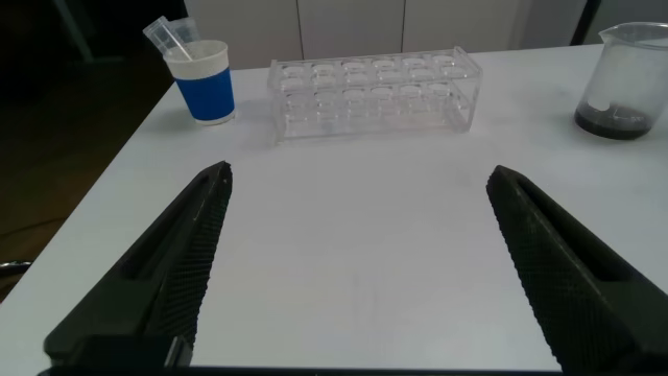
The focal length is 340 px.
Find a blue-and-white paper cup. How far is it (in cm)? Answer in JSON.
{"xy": [200, 74], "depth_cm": 40.5}
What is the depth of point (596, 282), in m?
0.072
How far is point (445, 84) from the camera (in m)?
0.381
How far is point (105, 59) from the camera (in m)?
2.936
